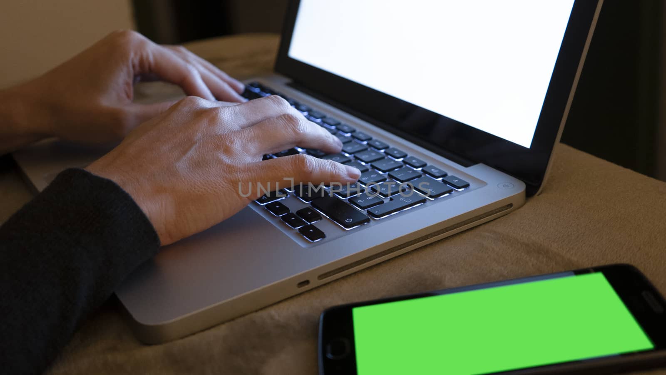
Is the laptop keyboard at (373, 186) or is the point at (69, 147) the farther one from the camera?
point at (69, 147)

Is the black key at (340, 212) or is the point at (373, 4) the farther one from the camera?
point at (373, 4)

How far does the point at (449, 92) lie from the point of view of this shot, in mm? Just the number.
497

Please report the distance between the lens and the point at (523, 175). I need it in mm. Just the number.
456

